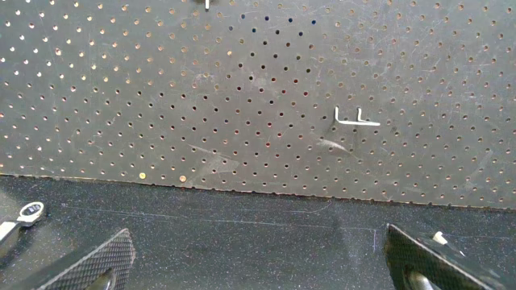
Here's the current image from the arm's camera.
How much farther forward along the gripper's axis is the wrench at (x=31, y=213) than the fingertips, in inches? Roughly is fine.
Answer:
The wrench at (x=31, y=213) is 5 in ahead.
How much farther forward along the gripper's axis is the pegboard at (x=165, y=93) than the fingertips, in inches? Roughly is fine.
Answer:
The pegboard at (x=165, y=93) is 9 in ahead.
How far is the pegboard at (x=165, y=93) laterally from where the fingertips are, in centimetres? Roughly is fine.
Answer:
12 cm to the left.
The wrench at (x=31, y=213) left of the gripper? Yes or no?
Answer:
Yes
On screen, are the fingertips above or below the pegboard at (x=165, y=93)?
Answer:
The fingertips appear below the pegboard at (x=165, y=93) in the picture.
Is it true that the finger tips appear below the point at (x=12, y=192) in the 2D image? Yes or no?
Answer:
Yes.
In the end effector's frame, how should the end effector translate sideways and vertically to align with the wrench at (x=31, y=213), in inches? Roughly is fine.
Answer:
Move 10 in to the left and 5 in down.
